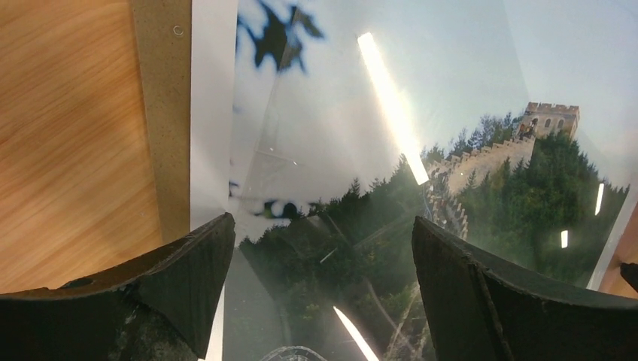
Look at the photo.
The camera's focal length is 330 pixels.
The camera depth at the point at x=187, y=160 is 0.139 metres.
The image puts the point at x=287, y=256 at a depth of 0.168 metres.
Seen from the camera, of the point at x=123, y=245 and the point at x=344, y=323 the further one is the point at x=344, y=323.
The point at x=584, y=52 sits 0.175 metres from the camera.
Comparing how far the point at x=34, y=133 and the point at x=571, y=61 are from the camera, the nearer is the point at x=34, y=133.
